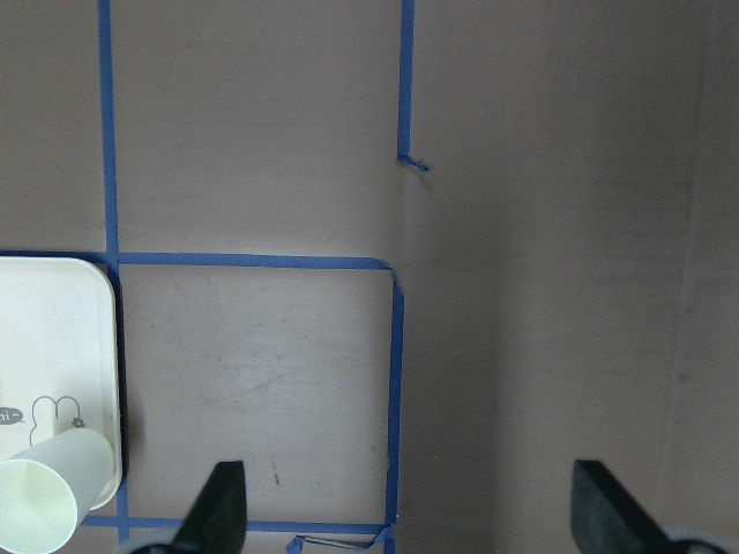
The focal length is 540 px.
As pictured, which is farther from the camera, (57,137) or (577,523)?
(57,137)

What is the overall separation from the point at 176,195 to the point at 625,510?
408mm

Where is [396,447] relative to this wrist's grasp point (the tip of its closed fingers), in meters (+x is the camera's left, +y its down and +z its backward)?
(-0.009, 0.090, -0.309)

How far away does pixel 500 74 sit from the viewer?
1.396 feet

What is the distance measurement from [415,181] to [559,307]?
0.16m

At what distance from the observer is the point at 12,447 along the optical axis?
47.1cm

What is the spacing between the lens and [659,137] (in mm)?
432

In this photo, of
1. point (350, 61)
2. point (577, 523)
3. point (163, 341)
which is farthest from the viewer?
point (163, 341)

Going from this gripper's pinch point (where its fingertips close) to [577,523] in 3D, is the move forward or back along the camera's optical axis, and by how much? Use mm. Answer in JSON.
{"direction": "back", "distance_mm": 19}

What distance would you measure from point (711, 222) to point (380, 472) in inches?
13.80

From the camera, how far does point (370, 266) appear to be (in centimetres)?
44.8

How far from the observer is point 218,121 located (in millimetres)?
433

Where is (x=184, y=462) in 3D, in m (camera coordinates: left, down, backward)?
(0.166, 0.162, -0.473)

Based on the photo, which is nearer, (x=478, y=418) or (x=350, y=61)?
(x=350, y=61)

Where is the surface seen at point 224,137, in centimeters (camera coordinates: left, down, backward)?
(12.0, -11.5, -43.4)

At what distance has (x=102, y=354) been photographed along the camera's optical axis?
1.504 feet

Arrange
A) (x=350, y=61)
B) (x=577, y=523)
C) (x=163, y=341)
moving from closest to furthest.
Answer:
1. (x=577, y=523)
2. (x=350, y=61)
3. (x=163, y=341)

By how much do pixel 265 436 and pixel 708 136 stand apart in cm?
44.6

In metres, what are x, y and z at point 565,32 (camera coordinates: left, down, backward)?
(-0.152, -0.194, -0.420)

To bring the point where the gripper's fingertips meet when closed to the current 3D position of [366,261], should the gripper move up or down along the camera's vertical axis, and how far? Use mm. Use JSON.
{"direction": "up", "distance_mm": 72}

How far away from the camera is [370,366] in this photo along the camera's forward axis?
18.10 inches

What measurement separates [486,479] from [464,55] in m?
0.36

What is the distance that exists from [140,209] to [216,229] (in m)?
0.07

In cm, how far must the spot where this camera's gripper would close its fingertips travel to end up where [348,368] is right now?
30.3

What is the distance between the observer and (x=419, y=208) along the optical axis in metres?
0.44

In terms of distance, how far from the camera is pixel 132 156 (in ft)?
1.43

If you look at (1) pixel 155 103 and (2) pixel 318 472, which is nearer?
(1) pixel 155 103
